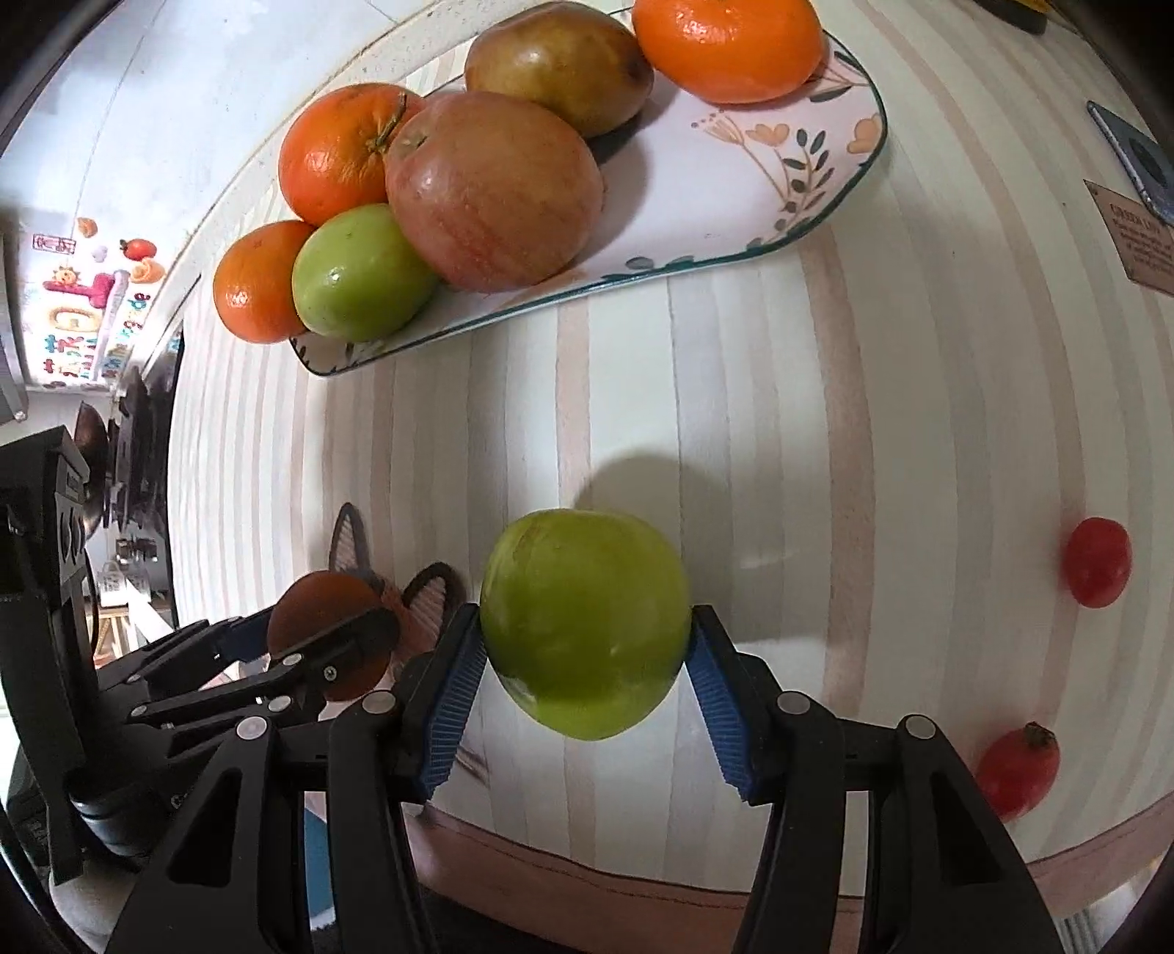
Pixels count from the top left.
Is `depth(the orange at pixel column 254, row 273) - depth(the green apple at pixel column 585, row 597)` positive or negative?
positive

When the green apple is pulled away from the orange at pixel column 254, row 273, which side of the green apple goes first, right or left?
right

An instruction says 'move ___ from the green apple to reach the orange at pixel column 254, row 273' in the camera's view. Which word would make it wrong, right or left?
right

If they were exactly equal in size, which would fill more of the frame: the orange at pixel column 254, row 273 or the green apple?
the green apple

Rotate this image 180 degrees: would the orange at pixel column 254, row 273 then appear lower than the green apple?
yes

